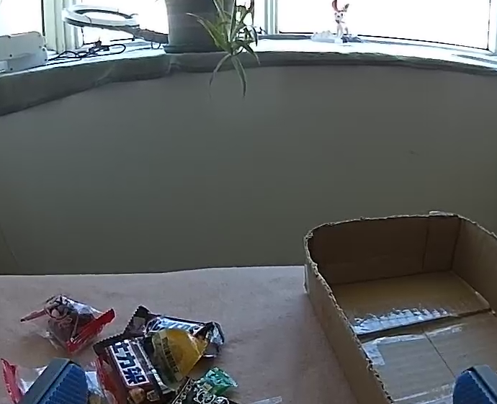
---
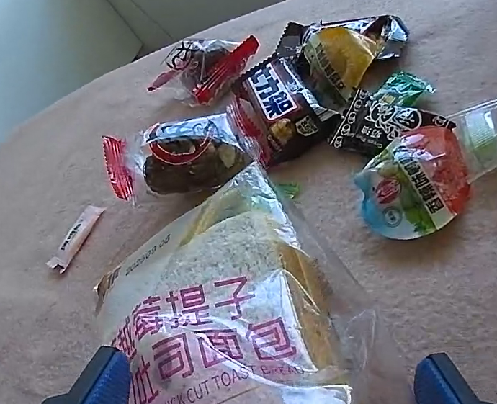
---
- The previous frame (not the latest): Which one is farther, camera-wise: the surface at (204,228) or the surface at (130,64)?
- The surface at (204,228)
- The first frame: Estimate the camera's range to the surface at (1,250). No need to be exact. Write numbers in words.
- Eighty-three centimetres
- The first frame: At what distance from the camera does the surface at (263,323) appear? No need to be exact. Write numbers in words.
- Thirty-six centimetres
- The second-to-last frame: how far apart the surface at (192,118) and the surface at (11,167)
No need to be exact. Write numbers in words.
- Thirty-seven centimetres
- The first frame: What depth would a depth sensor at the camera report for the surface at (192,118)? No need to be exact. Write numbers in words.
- Seventy-seven centimetres
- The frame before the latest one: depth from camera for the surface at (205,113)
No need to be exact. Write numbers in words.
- Seventy-seven centimetres
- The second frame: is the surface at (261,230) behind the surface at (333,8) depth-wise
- No
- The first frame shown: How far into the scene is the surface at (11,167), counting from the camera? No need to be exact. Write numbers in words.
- Seventy-seven centimetres
